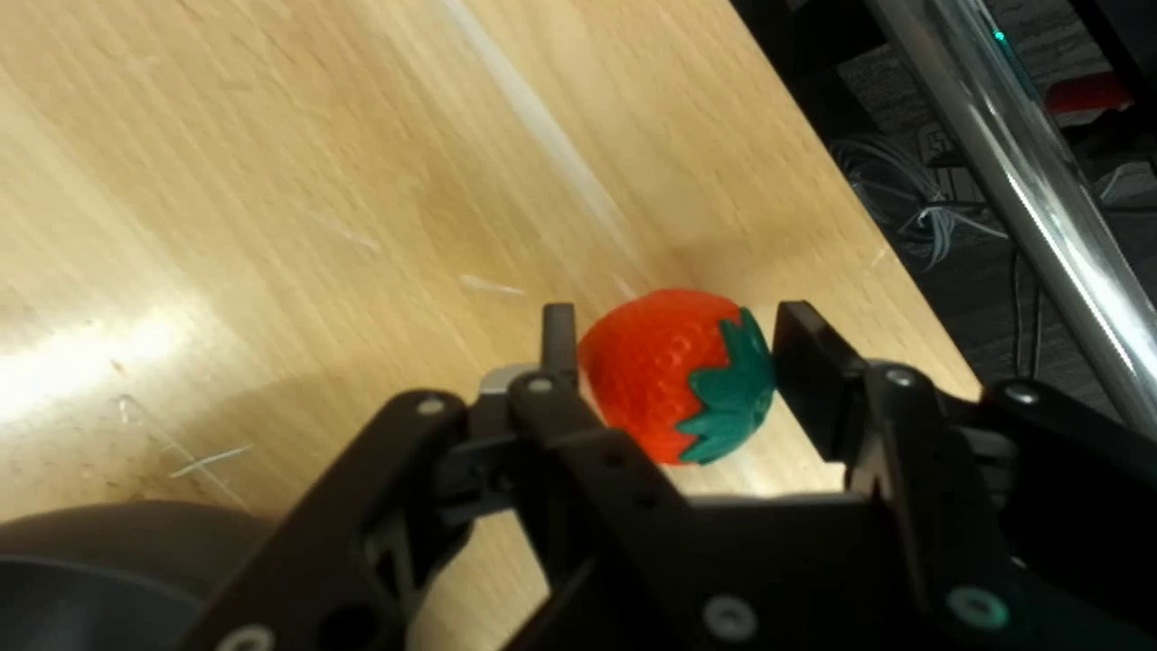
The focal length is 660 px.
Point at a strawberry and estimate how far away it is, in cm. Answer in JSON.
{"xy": [651, 366], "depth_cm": 14.6}
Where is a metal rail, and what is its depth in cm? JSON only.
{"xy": [1021, 182], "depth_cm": 22.7}
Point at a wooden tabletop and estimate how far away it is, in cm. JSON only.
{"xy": [272, 227], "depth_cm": 18.4}
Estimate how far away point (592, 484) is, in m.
0.086
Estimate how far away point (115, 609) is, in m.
0.205
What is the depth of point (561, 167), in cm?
18.2
